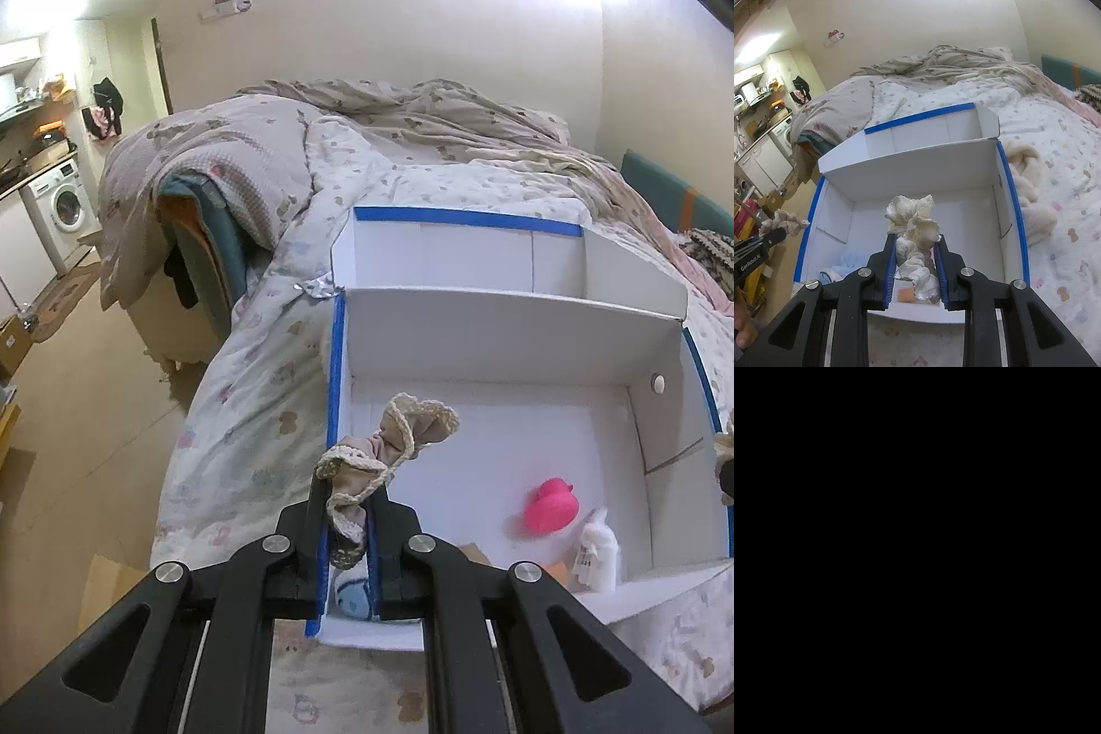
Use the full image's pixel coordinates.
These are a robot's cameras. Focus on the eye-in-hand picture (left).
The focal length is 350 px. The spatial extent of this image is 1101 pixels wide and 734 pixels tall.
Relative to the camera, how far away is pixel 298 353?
1.368ft

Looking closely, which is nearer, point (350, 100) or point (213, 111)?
point (213, 111)

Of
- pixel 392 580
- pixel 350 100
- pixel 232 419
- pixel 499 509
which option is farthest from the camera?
pixel 350 100

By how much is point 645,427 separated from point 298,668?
1.347ft

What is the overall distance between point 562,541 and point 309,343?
359 millimetres

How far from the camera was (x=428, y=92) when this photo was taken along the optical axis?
107.0cm

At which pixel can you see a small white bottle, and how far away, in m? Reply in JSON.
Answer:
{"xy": [596, 556], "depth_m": 0.211}

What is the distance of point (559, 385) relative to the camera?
0.336 m

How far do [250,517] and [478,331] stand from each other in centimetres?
25.8

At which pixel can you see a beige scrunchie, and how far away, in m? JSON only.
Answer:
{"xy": [384, 447], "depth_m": 0.115}

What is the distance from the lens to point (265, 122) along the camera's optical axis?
67.1 cm

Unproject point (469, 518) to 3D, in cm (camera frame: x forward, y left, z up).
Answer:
(27.0, -8.9, -12.9)

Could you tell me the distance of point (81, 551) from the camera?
62.8cm

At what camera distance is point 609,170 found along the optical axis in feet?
2.574

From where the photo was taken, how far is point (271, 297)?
1.552 feet

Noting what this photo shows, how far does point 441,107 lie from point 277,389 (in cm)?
131.1

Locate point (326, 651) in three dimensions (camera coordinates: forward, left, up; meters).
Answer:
(0.202, 0.027, -0.221)

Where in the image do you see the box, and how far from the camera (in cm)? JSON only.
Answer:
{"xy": [515, 317], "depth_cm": 25.8}

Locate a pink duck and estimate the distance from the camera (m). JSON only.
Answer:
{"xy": [552, 506], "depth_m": 0.236}

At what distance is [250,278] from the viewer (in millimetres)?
545

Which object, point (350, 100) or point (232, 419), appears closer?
point (232, 419)
